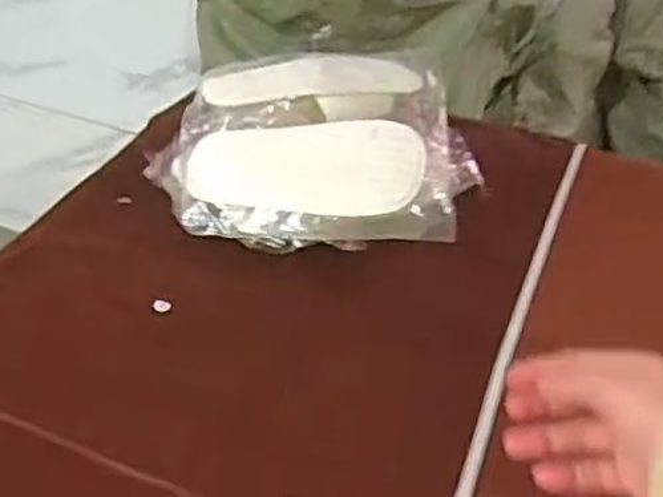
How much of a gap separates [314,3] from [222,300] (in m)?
0.90

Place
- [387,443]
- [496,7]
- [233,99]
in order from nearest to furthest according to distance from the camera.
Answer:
[387,443], [233,99], [496,7]

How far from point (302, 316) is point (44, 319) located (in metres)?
0.22

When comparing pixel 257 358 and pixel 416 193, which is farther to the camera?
pixel 416 193

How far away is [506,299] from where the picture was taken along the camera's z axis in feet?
2.48

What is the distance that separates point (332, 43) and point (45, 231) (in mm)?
876

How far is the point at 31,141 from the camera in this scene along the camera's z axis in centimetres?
191.5

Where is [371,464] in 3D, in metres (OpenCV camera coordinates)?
(0.030, 0.163, 0.613)

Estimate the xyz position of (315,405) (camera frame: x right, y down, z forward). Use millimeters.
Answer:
(-13, 127, 657)

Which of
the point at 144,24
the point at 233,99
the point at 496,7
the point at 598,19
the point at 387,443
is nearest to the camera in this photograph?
the point at 387,443

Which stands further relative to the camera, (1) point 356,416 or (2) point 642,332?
(2) point 642,332

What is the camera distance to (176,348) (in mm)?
678

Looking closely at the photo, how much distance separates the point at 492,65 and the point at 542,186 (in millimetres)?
636

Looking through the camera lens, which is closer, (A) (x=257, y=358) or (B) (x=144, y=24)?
(A) (x=257, y=358)

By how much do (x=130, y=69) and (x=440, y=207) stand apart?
115.3 cm

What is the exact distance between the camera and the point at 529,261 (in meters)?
0.81

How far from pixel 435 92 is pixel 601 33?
1193 mm

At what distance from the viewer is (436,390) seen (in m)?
0.68

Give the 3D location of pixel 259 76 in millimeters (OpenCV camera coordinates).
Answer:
(-77, -184, 865)

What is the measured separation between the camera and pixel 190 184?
2.620 ft

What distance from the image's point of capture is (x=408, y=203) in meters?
0.76

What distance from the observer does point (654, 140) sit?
6.321 feet

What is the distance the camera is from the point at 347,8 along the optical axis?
1.50 m
